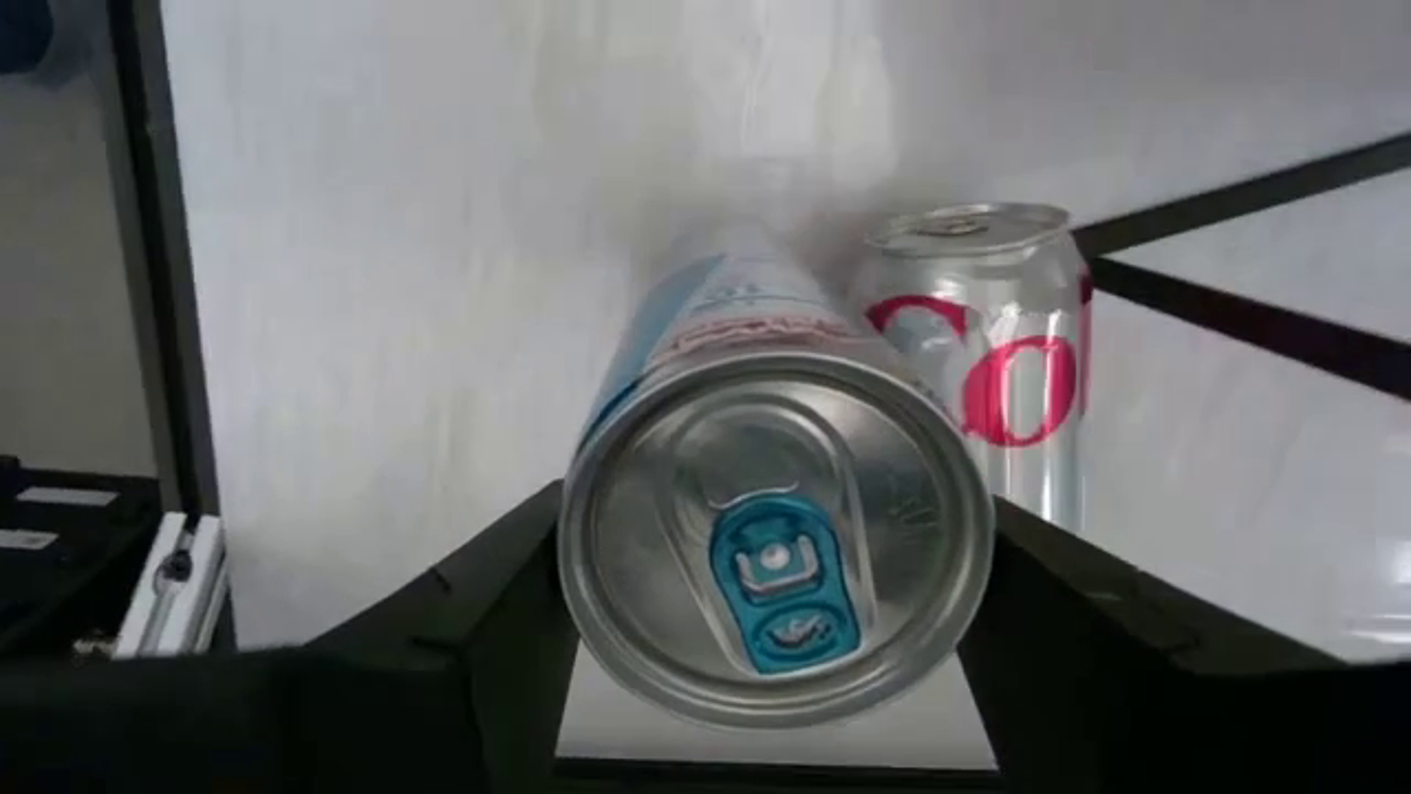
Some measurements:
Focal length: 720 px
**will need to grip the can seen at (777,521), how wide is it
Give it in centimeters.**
5.1

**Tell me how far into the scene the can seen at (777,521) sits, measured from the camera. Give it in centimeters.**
8.1

